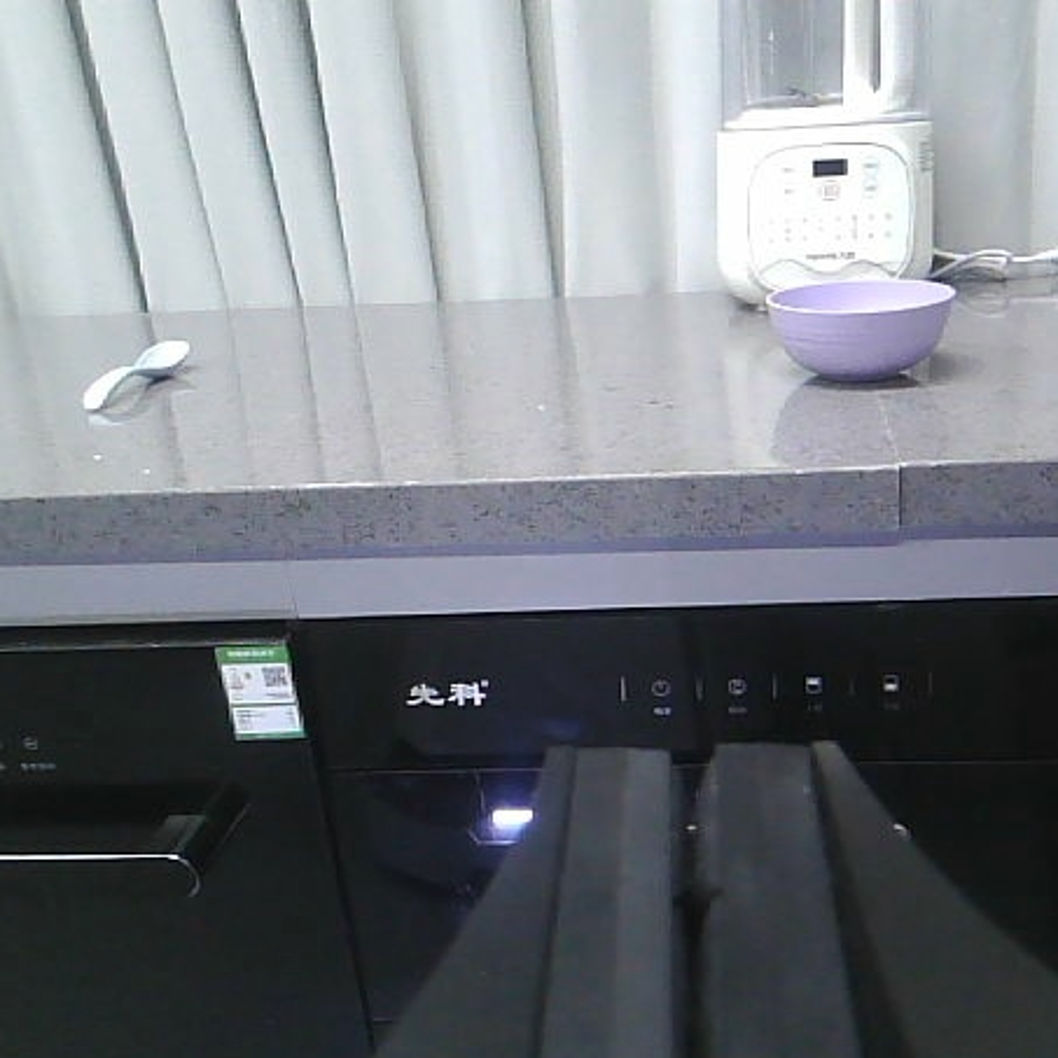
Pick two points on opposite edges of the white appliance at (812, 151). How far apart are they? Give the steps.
Actual size ≈ 19.2 cm
Endpoints: (718, 151), (930, 151)
Size in pixels = 930 - 718 = 212 px
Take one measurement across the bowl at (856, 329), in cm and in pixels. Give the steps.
Actual size ≈ 11.4 cm
Endpoints: (778, 334), (943, 325)
Size in pixels = √((943 - 778)² + (334 - 325)²) = 165 px
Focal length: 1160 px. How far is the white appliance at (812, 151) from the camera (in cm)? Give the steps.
Depth = focal length × actual size / size in pixels = 1160 × 19.2 / 212 = 105.1 cm
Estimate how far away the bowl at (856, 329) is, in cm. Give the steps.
Depth = focal length × actual size / size in pixels = 1160 × 11.4 / 165 = 80.1 cm
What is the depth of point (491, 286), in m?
1.283
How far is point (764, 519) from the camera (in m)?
0.664
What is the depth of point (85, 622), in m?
0.727
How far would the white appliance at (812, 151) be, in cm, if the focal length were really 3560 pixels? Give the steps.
Depth = focal length × actual size / size in pixels = 3560 × 19.2 / 212 = 322.4 cm
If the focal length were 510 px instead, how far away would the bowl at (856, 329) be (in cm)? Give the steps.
Depth = focal length × actual size / size in pixels = 510 × 11.4 / 165 = 35.2 cm
